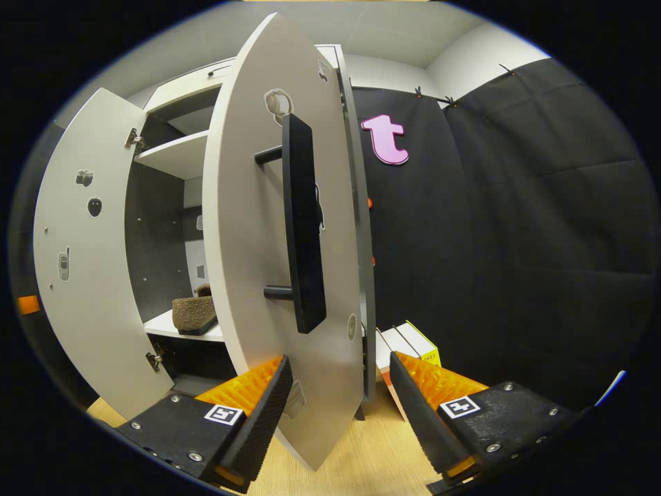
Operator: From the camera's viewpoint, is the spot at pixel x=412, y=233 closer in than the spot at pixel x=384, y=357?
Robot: no
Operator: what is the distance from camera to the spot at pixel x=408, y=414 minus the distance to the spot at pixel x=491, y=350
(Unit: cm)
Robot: -63.0
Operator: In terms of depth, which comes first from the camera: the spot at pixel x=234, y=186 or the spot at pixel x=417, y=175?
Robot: spot at pixel x=234, y=186
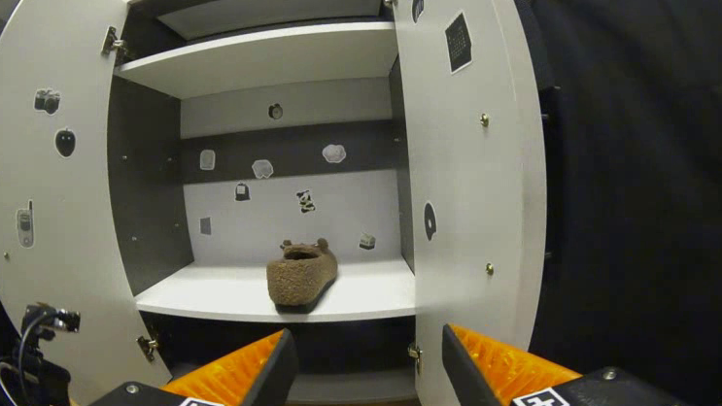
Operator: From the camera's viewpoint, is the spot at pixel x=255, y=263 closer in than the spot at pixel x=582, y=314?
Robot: yes
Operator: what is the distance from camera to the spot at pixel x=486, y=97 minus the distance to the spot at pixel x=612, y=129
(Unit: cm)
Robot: -54.3
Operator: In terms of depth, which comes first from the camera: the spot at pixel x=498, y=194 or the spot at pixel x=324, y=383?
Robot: spot at pixel x=498, y=194
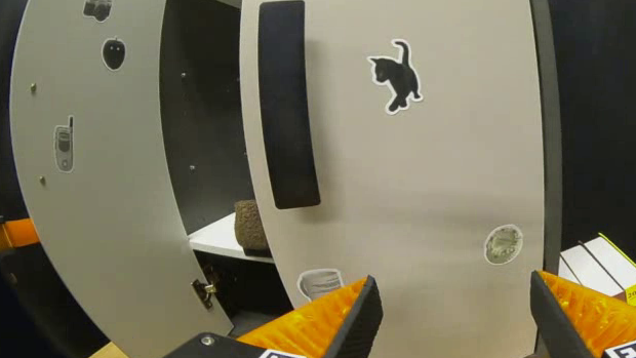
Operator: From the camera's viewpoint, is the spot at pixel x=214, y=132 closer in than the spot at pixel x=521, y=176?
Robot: no
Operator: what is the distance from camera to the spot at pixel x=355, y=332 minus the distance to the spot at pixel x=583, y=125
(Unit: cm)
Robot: -46.9
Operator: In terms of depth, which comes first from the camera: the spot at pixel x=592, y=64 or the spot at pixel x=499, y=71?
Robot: spot at pixel x=499, y=71
